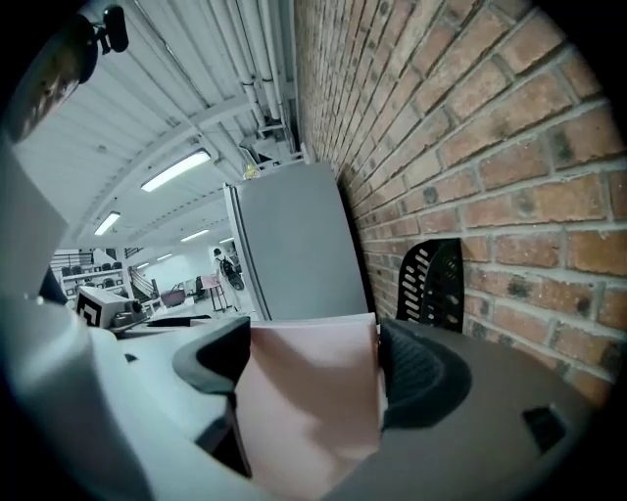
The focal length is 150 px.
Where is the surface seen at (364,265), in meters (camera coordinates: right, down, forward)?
(0.299, 0.097, 0.807)

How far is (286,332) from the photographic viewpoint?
9.9cm

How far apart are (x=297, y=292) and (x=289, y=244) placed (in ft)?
0.756

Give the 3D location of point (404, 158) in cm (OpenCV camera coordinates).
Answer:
(22.6, -22.4, 29.6)

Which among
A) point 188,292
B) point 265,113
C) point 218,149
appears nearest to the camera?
point 265,113

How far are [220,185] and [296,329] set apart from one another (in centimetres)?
366.1

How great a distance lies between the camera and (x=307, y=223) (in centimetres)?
67.6

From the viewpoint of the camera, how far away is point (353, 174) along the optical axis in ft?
2.024

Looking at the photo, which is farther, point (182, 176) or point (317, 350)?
point (182, 176)

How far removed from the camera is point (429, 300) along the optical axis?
0.217 m

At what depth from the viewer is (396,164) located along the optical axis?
0.333 m

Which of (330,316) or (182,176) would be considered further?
(182,176)

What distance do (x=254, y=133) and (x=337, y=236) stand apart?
7.050ft

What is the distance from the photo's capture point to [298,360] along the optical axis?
0.310ft

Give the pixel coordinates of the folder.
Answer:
(309,400)

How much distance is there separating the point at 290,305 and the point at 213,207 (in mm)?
3906

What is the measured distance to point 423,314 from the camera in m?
0.218

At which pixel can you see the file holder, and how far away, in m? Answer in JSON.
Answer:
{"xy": [431, 285], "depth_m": 0.216}

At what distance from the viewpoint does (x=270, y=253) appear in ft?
2.206
